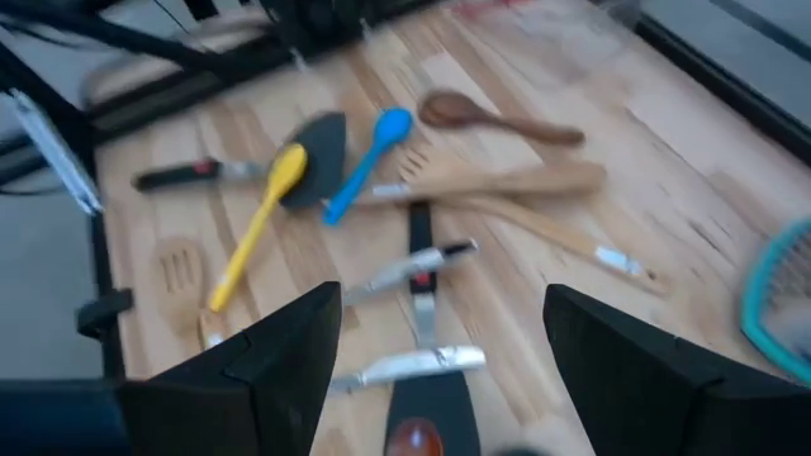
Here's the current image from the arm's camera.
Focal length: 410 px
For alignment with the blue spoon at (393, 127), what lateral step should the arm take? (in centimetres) Best guess: 2.7 cm to the left.
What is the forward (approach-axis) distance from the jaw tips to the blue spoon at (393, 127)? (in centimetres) Approximately 42.6 cm.
